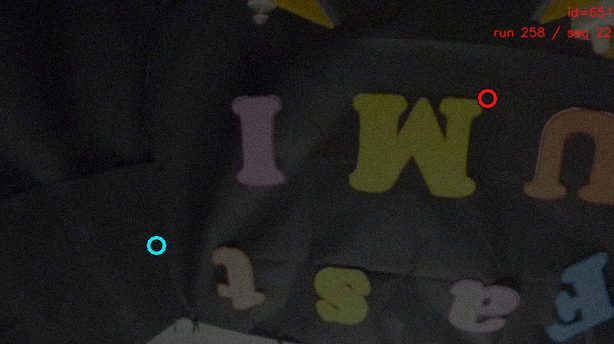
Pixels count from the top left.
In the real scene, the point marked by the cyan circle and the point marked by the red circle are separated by 124 centimeters, point to point.
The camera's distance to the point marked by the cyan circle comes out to 129 centimeters.
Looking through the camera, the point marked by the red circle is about 86 centimeters away.
